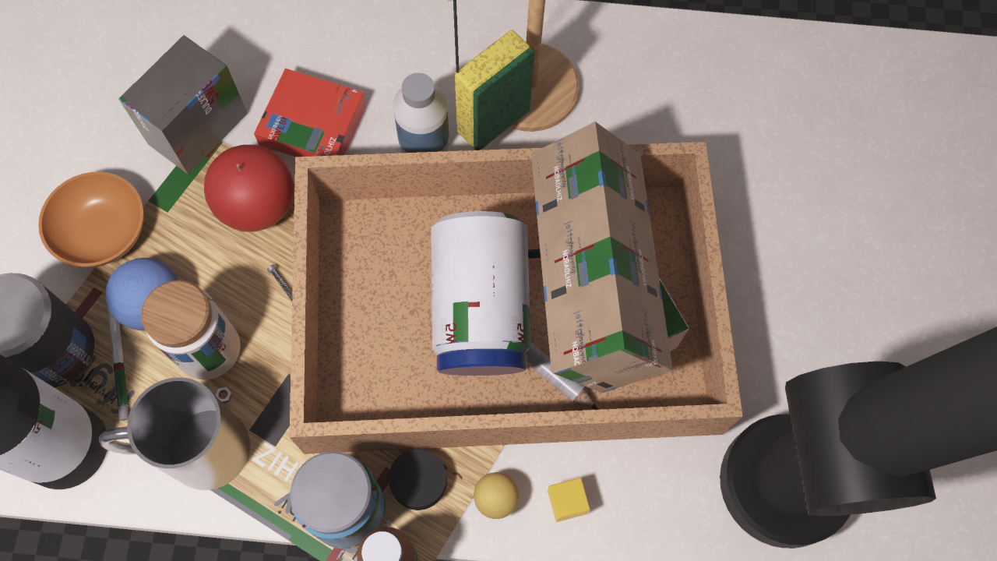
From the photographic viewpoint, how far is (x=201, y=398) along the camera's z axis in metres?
0.88

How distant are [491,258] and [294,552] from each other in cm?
105.9

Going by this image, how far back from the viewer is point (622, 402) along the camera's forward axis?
93.3 centimetres

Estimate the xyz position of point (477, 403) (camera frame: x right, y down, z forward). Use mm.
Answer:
(-19, 113, 931)

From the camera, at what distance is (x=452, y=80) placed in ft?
3.46

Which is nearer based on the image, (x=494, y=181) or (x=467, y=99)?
(x=467, y=99)

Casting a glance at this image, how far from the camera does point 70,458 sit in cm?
84.9

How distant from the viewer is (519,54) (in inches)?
35.61

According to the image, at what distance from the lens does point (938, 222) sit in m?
1.01

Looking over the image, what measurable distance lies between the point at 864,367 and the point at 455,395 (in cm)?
37.4

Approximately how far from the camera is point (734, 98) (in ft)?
3.45

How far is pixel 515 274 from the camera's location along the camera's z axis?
0.86m

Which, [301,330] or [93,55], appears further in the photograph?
[93,55]

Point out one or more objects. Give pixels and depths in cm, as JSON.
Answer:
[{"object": "bolt", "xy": [280, 280], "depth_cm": 96.5}, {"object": "bowl", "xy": [91, 220], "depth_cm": 98.7}]

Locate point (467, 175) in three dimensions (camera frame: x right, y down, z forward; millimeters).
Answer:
(-29, -99, 963)

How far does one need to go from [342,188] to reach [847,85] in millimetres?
532

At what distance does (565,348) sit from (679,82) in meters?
0.38
